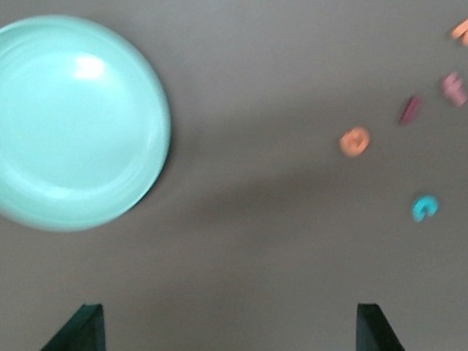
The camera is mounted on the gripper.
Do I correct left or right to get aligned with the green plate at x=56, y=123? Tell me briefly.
Measured against the claw, the green plate at x=56, y=123 lies left.
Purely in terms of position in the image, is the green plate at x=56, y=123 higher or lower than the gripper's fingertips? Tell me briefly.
In the image, the green plate at x=56, y=123 appears higher than the gripper's fingertips.
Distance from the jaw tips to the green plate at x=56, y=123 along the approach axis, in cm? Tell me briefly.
The axial distance from the jaws to the green plate at x=56, y=123 is 25.5cm.
